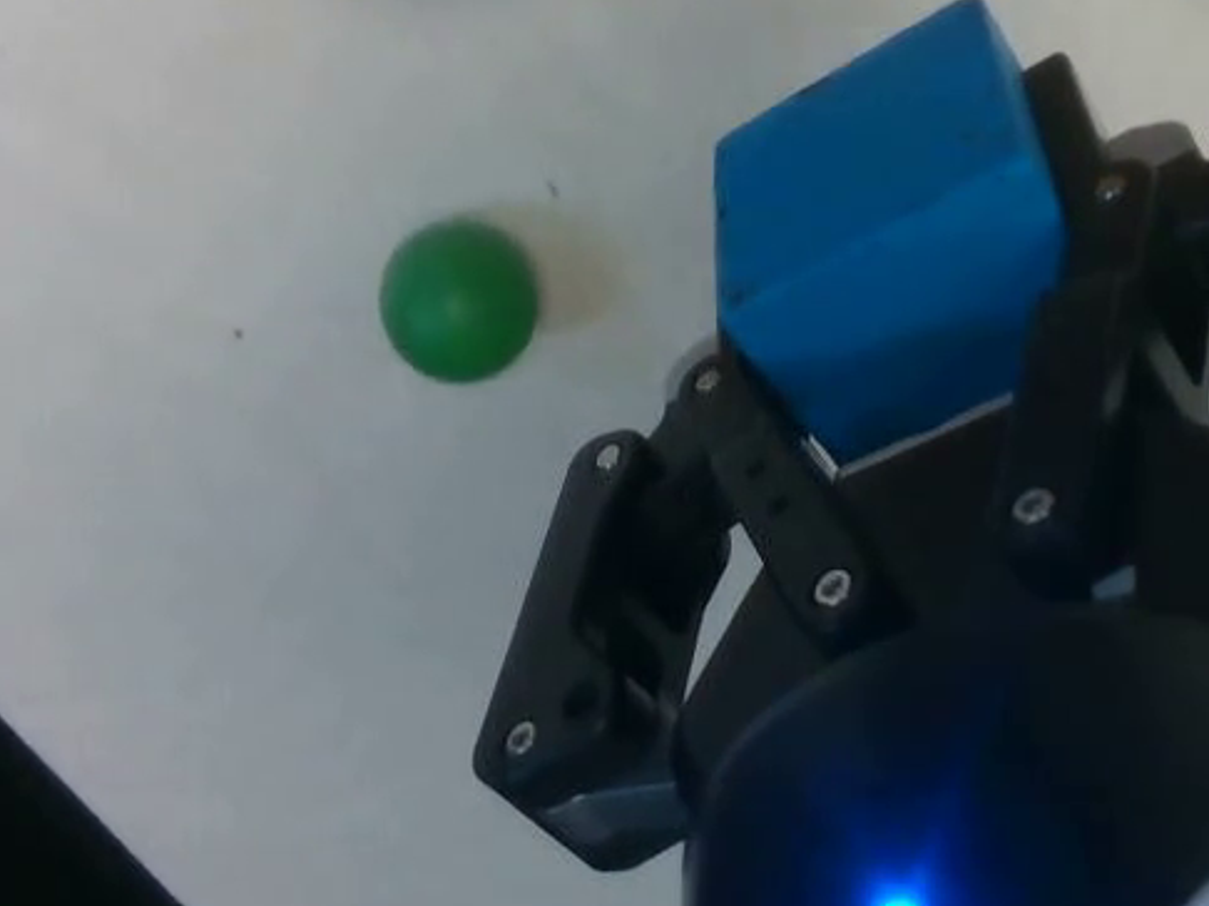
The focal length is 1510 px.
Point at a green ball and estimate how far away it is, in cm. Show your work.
Position in the image: (458, 304)
Edge pixels: (460, 220), (460, 382)
Size in the image = 382 - 220 = 162 px
Actual size ≈ 4.4 cm
Distance = focal length × actual size / size in the image = 1510 × 4.4 / 162 = 41.0 cm
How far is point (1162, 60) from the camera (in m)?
0.389
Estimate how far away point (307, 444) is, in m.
0.487
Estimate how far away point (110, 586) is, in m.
0.533
